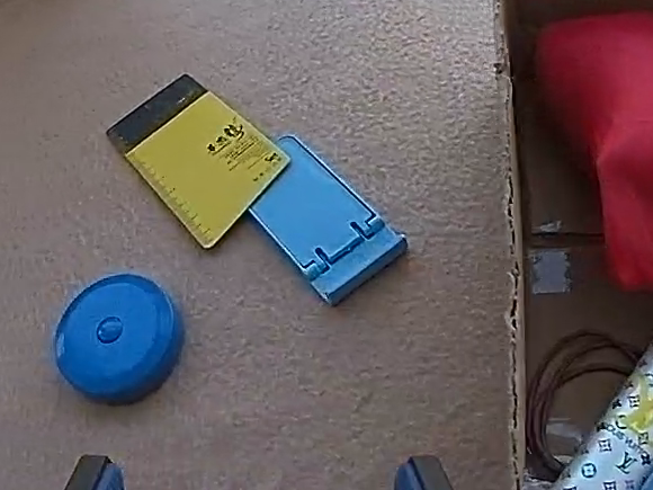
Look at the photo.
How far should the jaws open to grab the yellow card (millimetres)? Looks like 49 mm.
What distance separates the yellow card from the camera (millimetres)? Somewhere near 294 mm.
